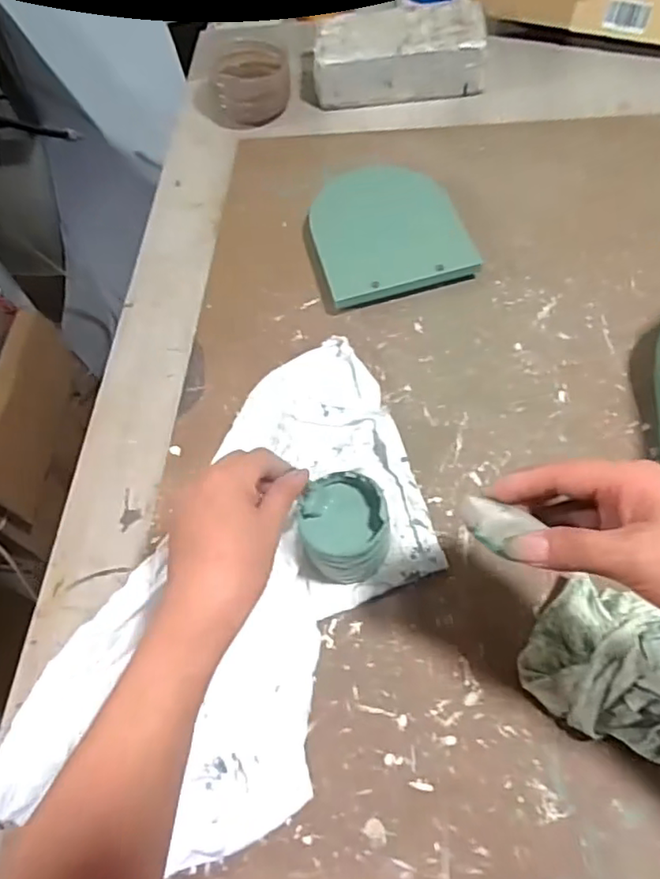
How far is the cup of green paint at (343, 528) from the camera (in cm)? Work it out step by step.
Opposite edges: (343, 471), (343, 584)
Real span ≈ 8.4 cm
Span in pixels = 584 - 471 = 113 px
Focal length ≈ 610 px
Depth = focal length · real span / span in pixels = 610 · 8.4 / 113 = 45.3 cm
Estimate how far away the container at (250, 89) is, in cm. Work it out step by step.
Opposite edges: (248, 40), (248, 127)
Real span ≈ 11.1 cm
Span in pixels = 127 - 40 = 87 px
Depth = focal length · real span / span in pixels = 610 · 11.1 / 87 = 77.8 cm
